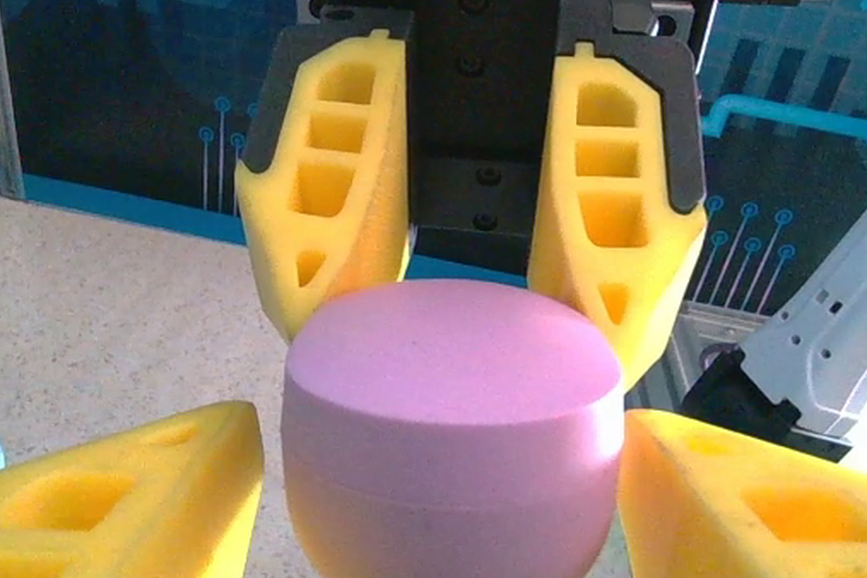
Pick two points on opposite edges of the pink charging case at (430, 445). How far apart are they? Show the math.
True size ≈ 3.7 cm
Edges: (283, 445), (621, 445)
Apparent size = 621 - 283 = 338 px
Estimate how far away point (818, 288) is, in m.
0.385
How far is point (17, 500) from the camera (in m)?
0.066
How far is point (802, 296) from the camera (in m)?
0.396
